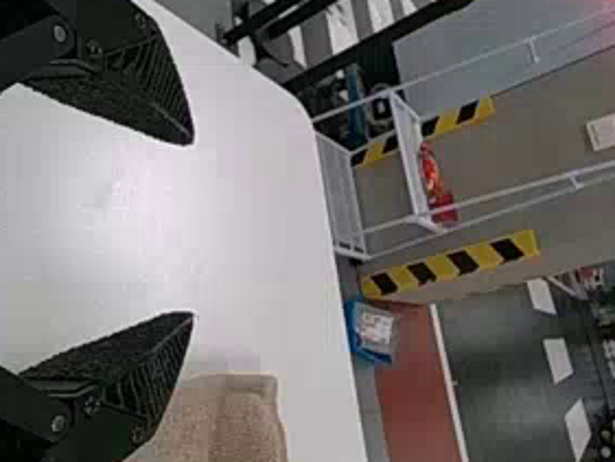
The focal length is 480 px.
- Work out how far point [526, 425] is from the camera's viewpoint.
(a) 608 cm
(b) 961 cm
(c) 385 cm
- (c)
- what depth is point [535, 281] at
(a) 912 cm
(b) 1304 cm
(c) 638 cm
- (c)
- Depth-wise, point [268, 344] or point [375, 176]: which comes first?
(a) point [375, 176]
(b) point [268, 344]
- (b)
